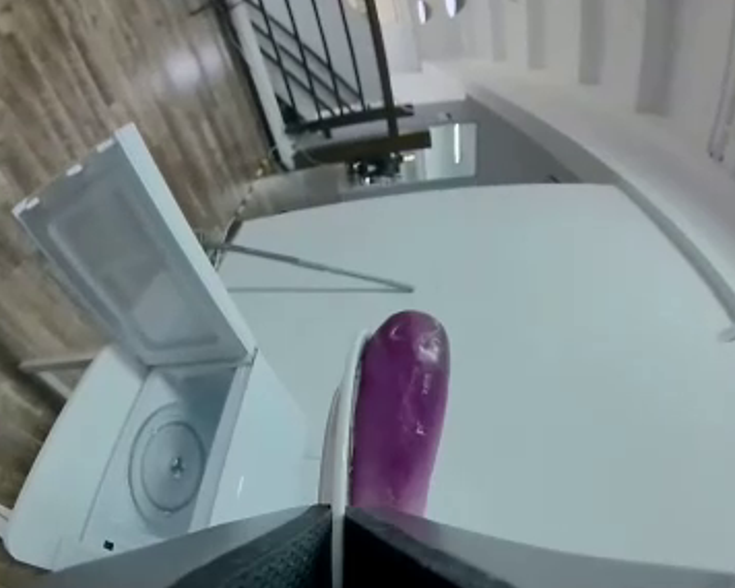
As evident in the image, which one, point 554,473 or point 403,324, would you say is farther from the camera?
point 554,473

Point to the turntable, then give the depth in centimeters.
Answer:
(170, 454), 47.2 centimeters

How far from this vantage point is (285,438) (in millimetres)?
573

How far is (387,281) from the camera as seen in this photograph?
3.490 ft

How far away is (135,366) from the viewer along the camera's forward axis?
0.48 m

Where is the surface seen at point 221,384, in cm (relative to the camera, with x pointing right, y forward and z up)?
(-27.6, 53.1, -16.7)

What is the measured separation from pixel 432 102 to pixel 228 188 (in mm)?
3361

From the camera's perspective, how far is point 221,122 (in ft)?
5.50

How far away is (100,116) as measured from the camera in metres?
0.83

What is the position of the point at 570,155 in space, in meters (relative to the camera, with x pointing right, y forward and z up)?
(1.277, 1.805, 0.907)

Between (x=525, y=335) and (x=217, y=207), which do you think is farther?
(x=217, y=207)

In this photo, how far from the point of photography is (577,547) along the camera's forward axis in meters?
0.45

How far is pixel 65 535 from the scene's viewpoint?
0.23 metres

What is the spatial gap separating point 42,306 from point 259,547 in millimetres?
996

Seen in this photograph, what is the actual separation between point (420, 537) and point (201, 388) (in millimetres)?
596

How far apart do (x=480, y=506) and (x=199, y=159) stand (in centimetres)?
180.8

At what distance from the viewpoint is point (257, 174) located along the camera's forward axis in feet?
6.87

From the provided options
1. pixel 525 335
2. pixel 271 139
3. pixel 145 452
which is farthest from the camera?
pixel 271 139
